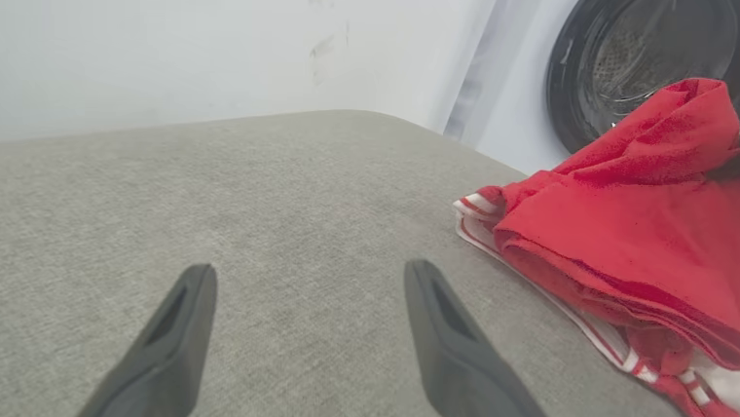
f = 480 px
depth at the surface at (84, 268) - 188 millimeters
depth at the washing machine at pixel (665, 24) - 973 millimeters
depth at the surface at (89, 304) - 172 millimeters
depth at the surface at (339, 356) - 188 millimeters
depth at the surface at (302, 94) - 749 millimeters
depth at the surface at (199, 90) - 600 millimeters
